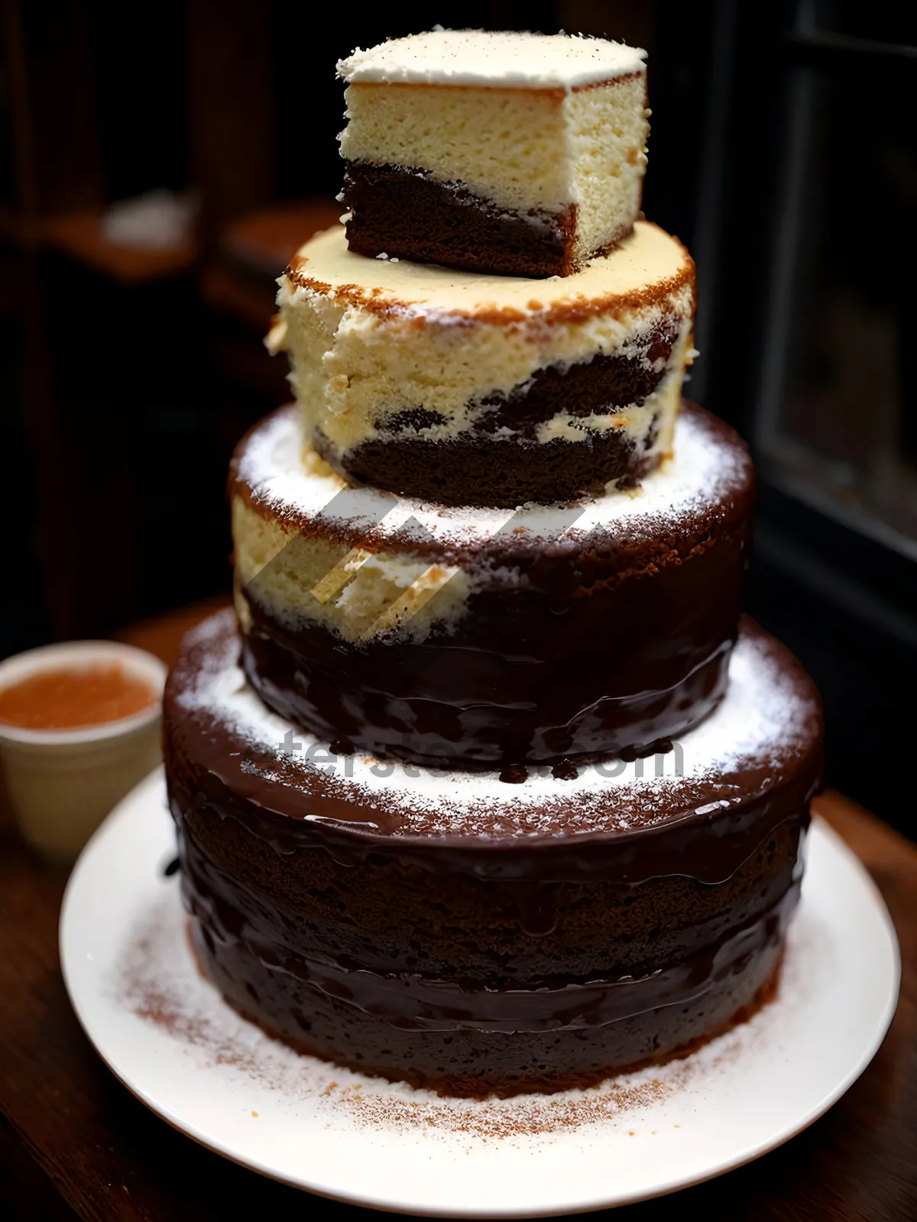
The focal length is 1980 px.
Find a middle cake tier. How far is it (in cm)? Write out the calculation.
Position in the image: (490, 606)
Endpoints: (238, 602), (737, 606)
Size in the image = √((737 - 238)² + (606 - 602)²) = 499 px
Real size ≈ 15.6 cm
Depth = focal length × real size / size in the image = 1980 × 15.6 / 499 = 61.9 cm
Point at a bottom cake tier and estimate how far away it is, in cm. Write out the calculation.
Position in the image: (492, 881)
Endpoints: (183, 881), (795, 886)
Size in the image = √((795 - 183)² + (886 - 881)²) = 612 px
Real size ≈ 19.7 cm
Depth = focal length × real size / size in the image = 1980 × 19.7 / 612 = 63.7 cm
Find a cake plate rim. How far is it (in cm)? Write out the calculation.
Position in the image: (470, 1158)
Endpoints: (85, 1030), (855, 1079)
Size in the image = √((855 - 85)² + (1079 - 1030)²) = 772 px
Real size ≈ 25.6 cm
Depth = focal length × real size / size in the image = 1980 × 25.6 / 772 = 65.7 cm
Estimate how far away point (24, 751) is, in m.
0.769
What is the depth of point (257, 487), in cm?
64.2
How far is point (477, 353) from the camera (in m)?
0.586
